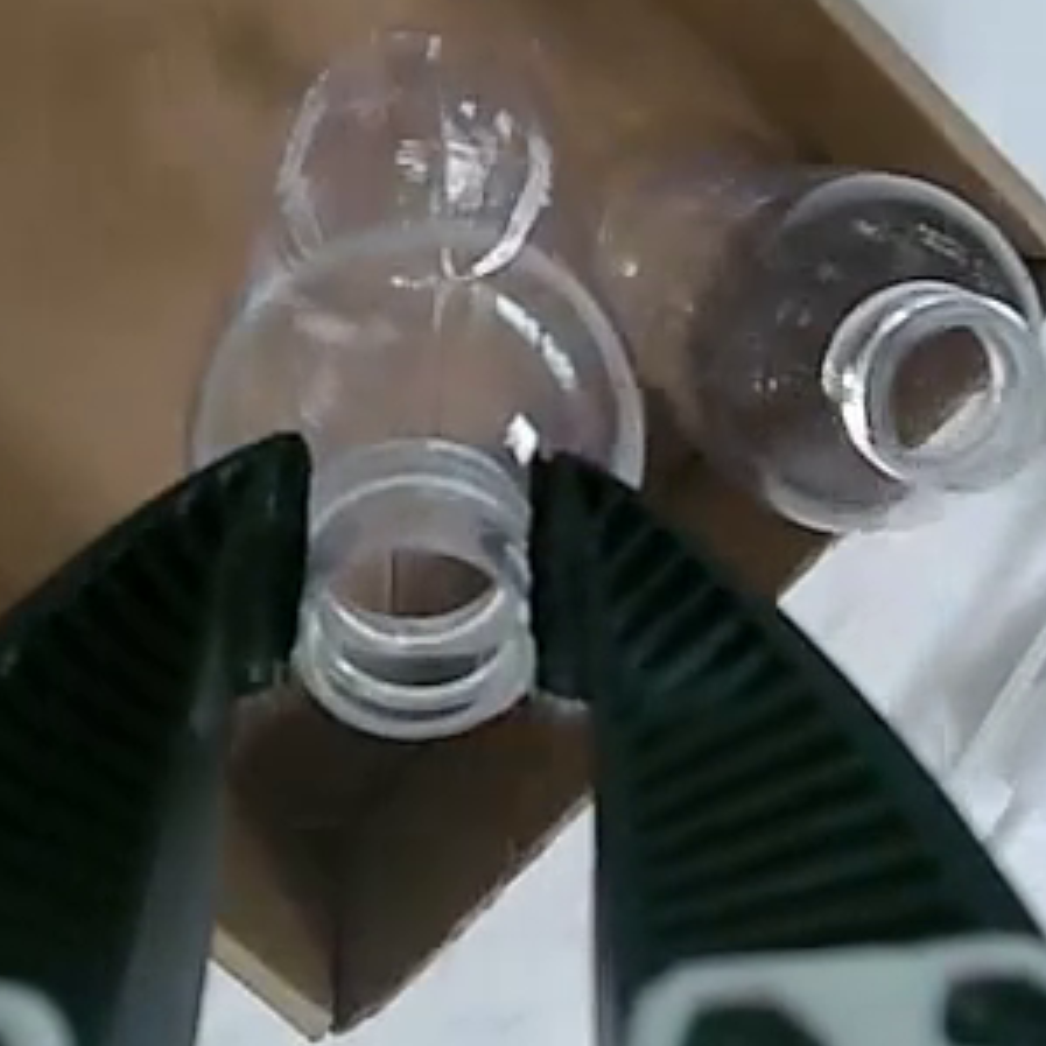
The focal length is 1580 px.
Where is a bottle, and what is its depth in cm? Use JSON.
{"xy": [834, 323], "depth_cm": 17.9}
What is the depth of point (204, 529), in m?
0.125
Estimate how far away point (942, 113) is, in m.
0.229
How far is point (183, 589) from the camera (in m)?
0.118
